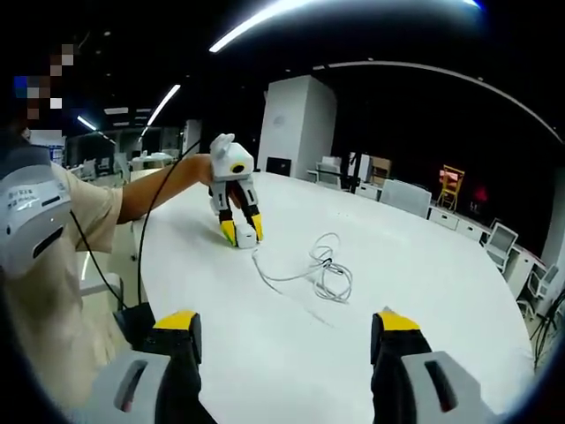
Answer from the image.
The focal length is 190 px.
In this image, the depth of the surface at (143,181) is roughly 33 cm.
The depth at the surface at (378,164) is 280 cm.
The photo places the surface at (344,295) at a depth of 25 cm.
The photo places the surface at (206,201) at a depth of 58 cm.
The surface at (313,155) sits 316 cm from the camera.
